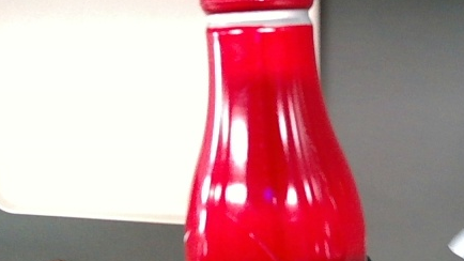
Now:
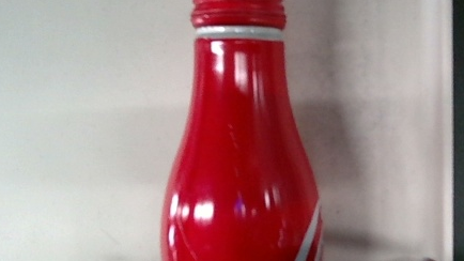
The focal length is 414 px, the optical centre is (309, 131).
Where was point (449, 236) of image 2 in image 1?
hidden
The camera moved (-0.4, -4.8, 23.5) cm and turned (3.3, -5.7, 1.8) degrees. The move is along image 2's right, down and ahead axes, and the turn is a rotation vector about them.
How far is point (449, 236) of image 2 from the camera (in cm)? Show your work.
In image 1: hidden, so can't triangulate
Depth by eye ≈ 16.0 cm
